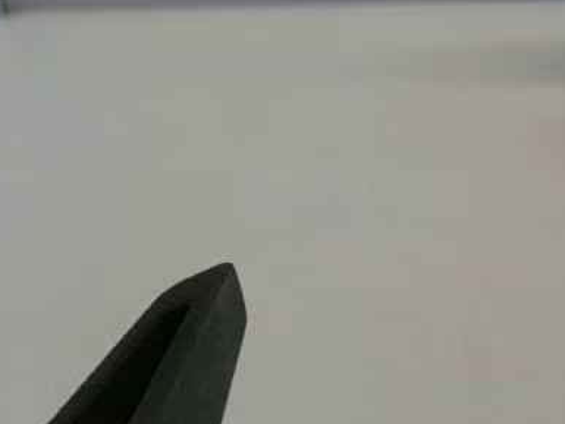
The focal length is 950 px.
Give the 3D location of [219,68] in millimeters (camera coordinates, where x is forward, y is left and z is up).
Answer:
(574, 31, 79)

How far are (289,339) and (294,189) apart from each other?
0.359 feet

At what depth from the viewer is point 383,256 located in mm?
382

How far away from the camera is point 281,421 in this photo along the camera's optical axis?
307mm

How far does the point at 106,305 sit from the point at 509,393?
160 mm

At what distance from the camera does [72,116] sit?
1.768ft

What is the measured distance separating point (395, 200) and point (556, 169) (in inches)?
2.98

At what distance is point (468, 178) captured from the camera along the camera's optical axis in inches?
16.75

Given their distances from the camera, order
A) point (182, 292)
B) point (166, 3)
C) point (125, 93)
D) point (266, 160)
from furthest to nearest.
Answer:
point (166, 3), point (125, 93), point (266, 160), point (182, 292)

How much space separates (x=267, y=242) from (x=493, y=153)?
118 millimetres

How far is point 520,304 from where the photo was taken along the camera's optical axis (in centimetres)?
34.0

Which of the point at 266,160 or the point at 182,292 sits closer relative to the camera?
the point at 182,292

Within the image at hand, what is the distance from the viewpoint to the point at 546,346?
12.43 inches

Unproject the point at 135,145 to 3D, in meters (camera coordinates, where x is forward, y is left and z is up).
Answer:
(0.498, 0.066, 0.030)

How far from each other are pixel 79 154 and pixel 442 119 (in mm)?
174

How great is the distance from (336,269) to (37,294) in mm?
113

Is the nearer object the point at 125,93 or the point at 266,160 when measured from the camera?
the point at 266,160

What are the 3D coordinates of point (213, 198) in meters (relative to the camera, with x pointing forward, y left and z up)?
(0.443, 0.028, 0.005)

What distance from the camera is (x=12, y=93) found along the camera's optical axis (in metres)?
0.576

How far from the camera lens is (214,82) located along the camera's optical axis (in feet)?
1.828

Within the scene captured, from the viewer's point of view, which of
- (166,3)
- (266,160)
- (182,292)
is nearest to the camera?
(182,292)

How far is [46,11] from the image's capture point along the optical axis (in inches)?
27.18

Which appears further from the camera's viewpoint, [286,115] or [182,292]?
[286,115]
